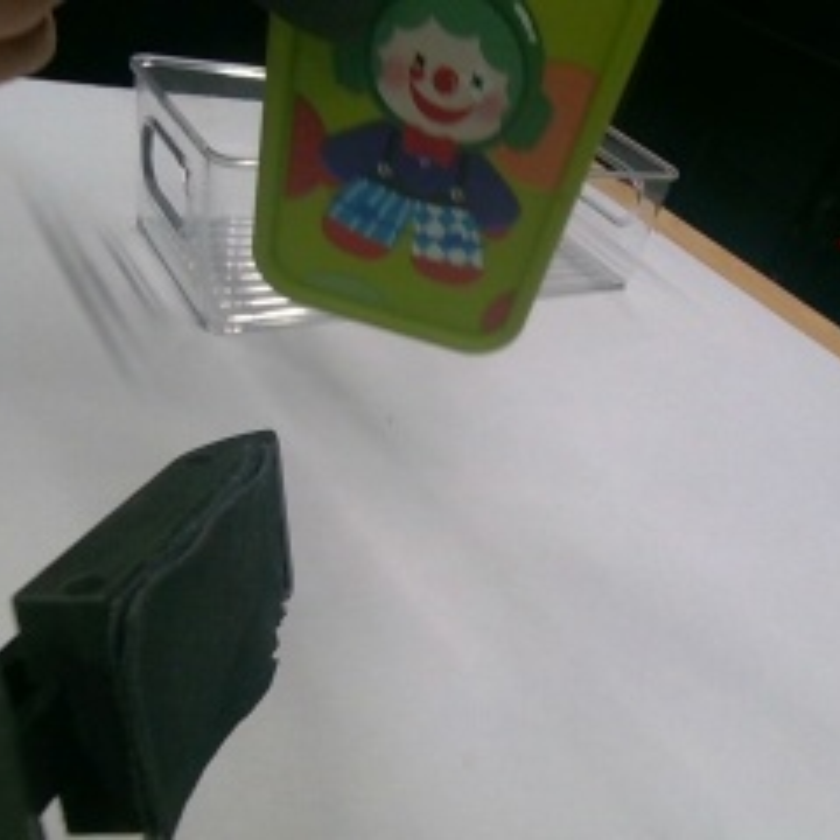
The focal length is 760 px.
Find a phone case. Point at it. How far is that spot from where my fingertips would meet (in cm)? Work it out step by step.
Where the fingertips would meet: at (590, 464), depth ≈ 11.2 cm
Phone case: at (435, 113), depth ≈ 16.8 cm
Ahead = object depth − fingertip depth = 16.8 − 11.2 = 5.6 cm
Right of the fingertips ≈ -3.0 cm
Down from the fingertips ≈ -7.4 cm
Straight-line distance = √(ahead² + right² + down²) = √(5.6² + (-3.0)² + (-7.4)²) = 9.8 cm
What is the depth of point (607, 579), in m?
0.264
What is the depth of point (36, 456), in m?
0.230
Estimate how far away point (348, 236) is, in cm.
19.1
